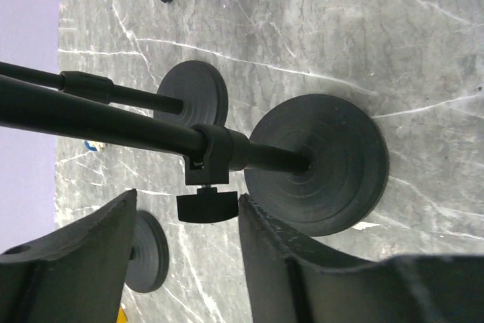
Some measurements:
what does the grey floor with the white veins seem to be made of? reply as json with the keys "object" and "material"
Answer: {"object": "floor", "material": "marble or marble-look tile"}
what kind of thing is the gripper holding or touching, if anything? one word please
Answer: knob
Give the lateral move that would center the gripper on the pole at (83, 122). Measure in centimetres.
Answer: 2.7 to the left
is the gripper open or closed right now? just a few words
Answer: partly open
